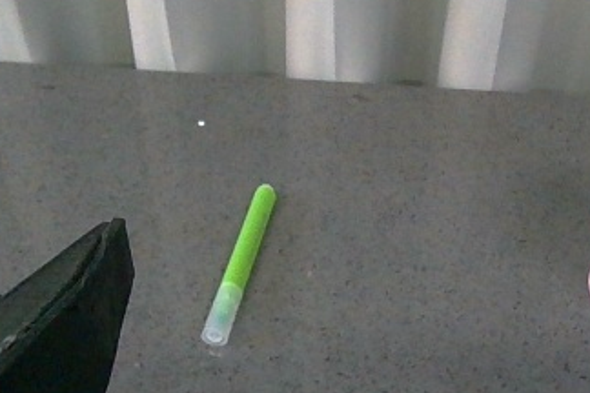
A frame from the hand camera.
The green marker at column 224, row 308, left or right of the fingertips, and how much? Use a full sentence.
The lateral shift required before the jaws line up with the green marker at column 224, row 308 is 84 mm left.
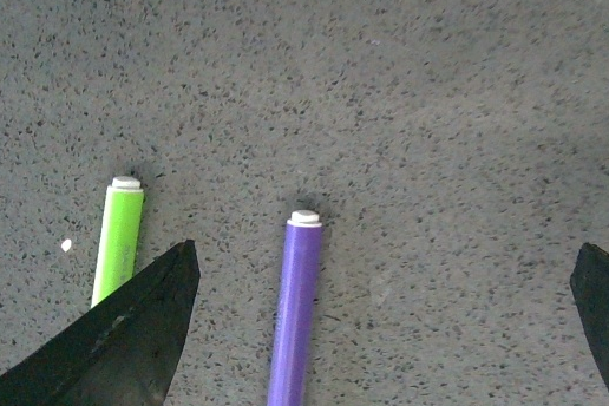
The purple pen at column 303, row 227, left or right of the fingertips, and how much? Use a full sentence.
The lateral shift required before the jaws line up with the purple pen at column 303, row 227 is 23 mm left.
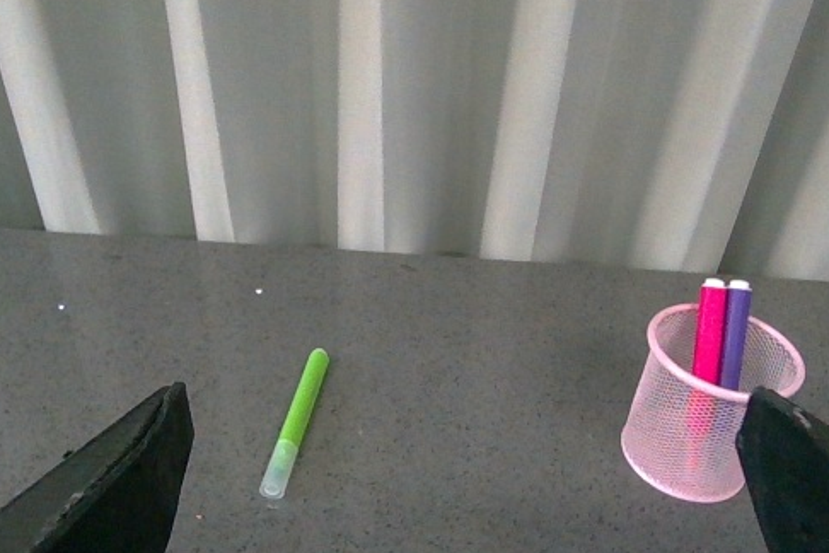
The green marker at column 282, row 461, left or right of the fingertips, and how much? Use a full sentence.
The lateral shift required before the jaws line up with the green marker at column 282, row 461 is 83 mm left.
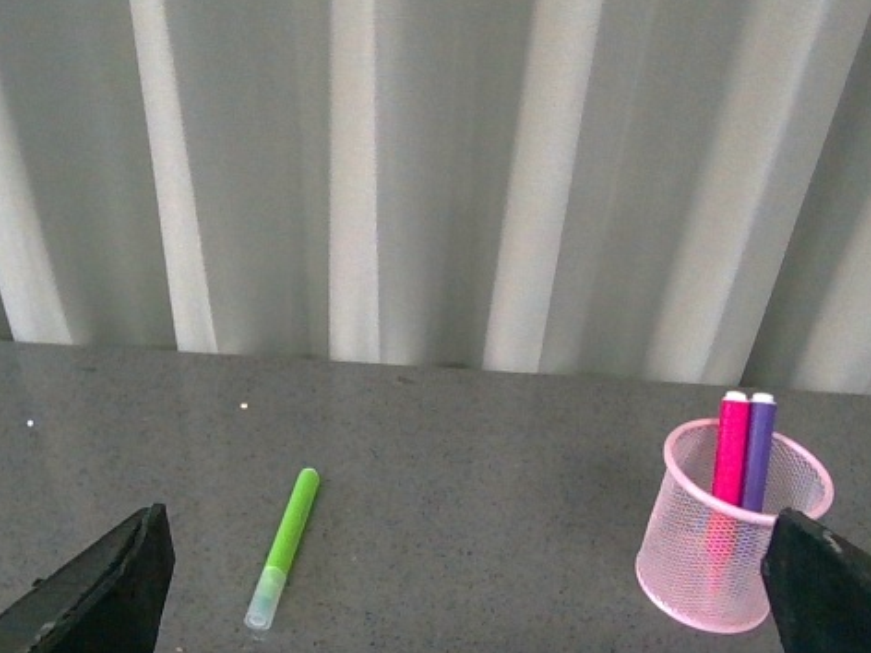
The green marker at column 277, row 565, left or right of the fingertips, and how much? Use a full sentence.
The lateral shift required before the jaws line up with the green marker at column 277, row 565 is 80 mm left.
